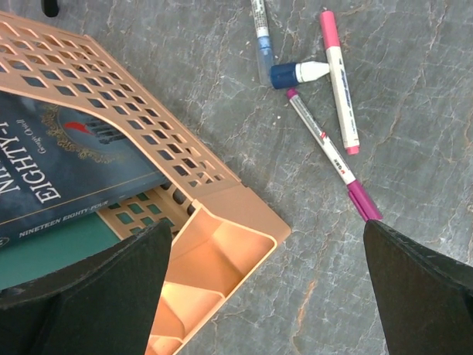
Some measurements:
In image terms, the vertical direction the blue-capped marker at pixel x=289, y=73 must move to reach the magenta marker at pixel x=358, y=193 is down.
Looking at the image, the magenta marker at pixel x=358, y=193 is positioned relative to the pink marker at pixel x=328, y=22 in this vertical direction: down.
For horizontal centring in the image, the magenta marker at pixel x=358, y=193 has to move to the left.
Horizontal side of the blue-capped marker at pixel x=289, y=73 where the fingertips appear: left
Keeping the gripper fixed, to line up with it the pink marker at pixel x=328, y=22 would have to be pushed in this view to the left.
